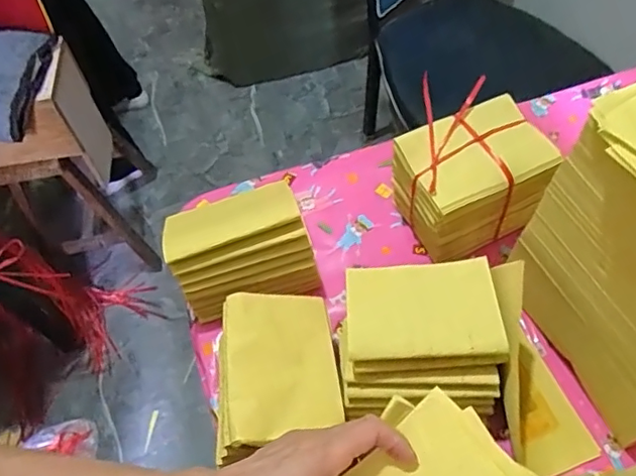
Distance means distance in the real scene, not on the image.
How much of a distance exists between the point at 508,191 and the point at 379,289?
192 mm

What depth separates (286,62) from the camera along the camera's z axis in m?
1.90

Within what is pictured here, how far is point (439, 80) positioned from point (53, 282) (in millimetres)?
1046

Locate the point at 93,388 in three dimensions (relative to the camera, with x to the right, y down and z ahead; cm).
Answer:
(-57.5, 38.6, 147.1)

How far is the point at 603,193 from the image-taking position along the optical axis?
487mm

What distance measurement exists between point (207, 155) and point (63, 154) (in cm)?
59.4

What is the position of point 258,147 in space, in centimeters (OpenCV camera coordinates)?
(-18.9, -28.9, 184.1)

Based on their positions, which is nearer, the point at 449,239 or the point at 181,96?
the point at 449,239

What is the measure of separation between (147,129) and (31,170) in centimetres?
64.3

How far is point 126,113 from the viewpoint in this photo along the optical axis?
1.89 meters

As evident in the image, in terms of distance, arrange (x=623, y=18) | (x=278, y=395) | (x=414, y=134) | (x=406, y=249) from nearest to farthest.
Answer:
(x=278, y=395), (x=414, y=134), (x=406, y=249), (x=623, y=18)

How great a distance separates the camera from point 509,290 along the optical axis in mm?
592

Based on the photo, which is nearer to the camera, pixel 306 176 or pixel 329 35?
pixel 306 176

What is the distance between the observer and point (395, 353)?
1.872 ft

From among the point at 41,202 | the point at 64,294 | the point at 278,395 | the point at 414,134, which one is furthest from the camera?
the point at 41,202

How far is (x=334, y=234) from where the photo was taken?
774mm

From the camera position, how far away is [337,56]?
1871 mm

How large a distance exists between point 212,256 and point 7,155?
0.82 metres

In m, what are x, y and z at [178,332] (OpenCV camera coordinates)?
(-0.369, 0.249, 1.516)

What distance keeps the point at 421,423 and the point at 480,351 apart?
168 mm

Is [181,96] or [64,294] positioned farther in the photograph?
[181,96]

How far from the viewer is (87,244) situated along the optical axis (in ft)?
4.94

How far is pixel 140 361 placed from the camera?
149.1cm
